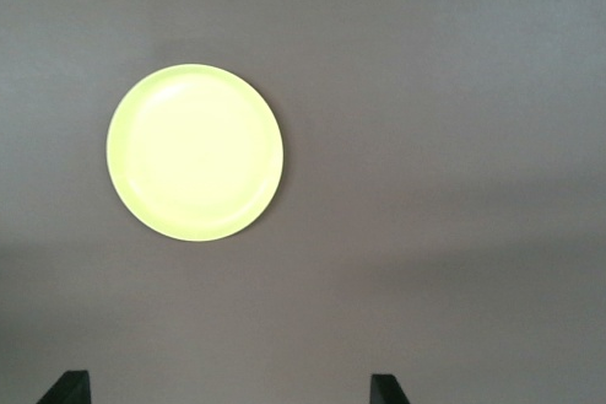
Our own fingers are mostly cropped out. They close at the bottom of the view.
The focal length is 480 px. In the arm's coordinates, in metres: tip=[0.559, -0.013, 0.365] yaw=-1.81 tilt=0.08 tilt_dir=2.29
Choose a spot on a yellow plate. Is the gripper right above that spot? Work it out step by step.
Yellow plate: at (194, 146)
Going straight down, the gripper lands at: (269, 206)
Error right in the picture ≈ -0.080 m
Error up in the picture ≈ 0.066 m
Picture right, in the arm's axes = (cos(yaw), sin(yaw)) = (cos(-1.81), sin(-1.81)) = (-0.237, -0.972)
Picture up, in the arm's axes = (-sin(yaw), cos(yaw)) = (0.972, -0.237)
Move = error right × picture right + error up × picture up = -0.080 × (-0.237, -0.972) + 0.066 × (0.972, -0.237) = (0.083, 0.062) m
Target = tip + move = (0.559, -0.013) + (0.083, 0.062) = (0.642, 0.049) m
Distance to move = √(0.083² + 0.062²) = 0.104 m
Lined up (within 0.02 m)? 0.104 ≥ 0.02, so no
